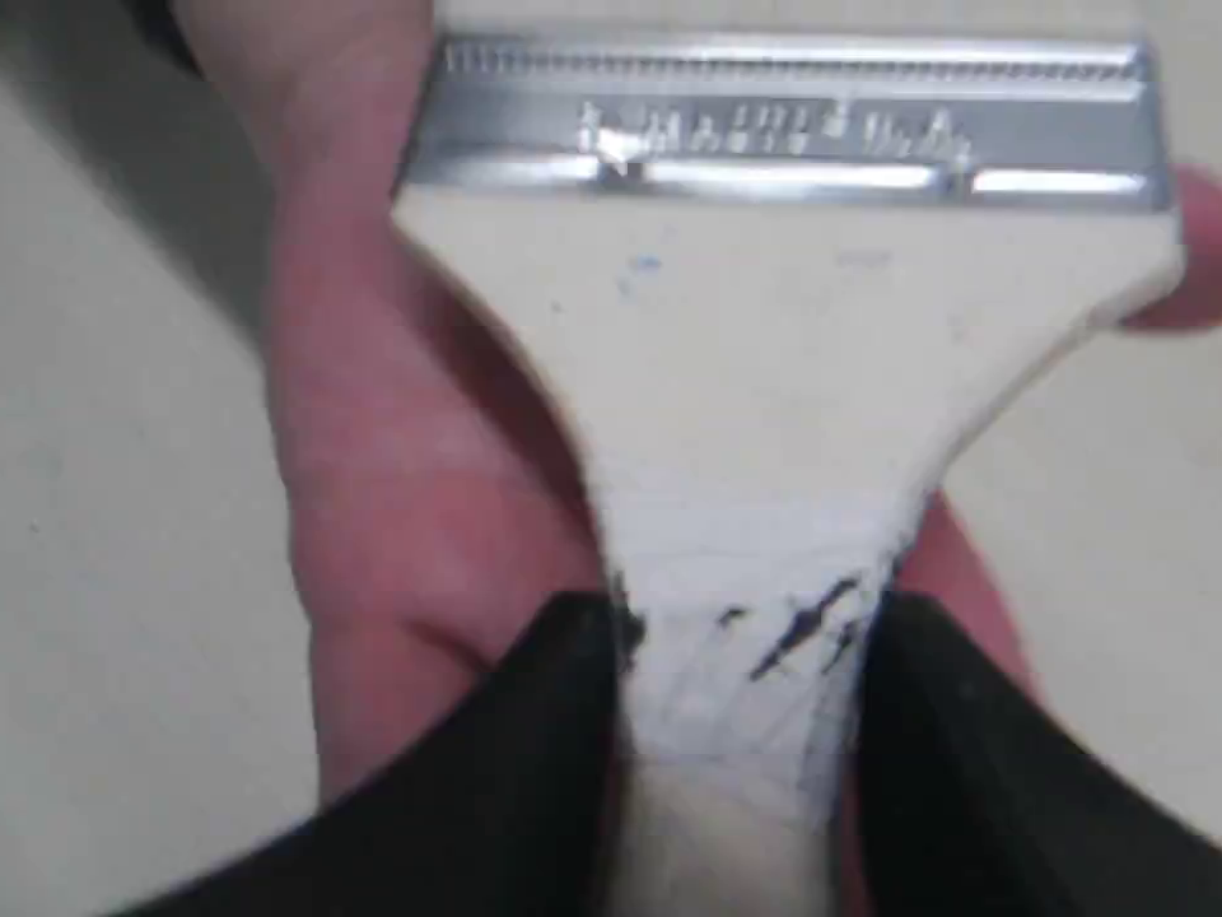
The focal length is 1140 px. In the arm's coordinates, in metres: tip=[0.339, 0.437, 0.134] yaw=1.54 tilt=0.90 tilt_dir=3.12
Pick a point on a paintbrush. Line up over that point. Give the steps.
Paintbrush: pixel (782, 345)
Where the gripper would land: (741, 681)
Error right in the image ~ 0.003 m
Error up in the image ~ 0.022 m
Image right, in the arm's axes = (cos(yaw), sin(yaw)) = (cos(1.54), sin(1.54)) = (0.031, 1.000)
Image up, in the arm's axes = (-sin(yaw), cos(yaw)) = (-1.000, 0.031)
Move = error right * image right + error up * image up = 0.003 * (0.031, 1.000) + 0.022 * (-1.000, 0.031) = (-0.022, 0.004) m
Goal = tip + move = (0.339, 0.437) + (-0.022, 0.004) = (0.317, 0.441) m
Length of the move = sqrt((-0.022)**2 + 0.004**2) = 0.022 m
Lined up already (within 0.02 m)? 0.022 >= 0.02, so no
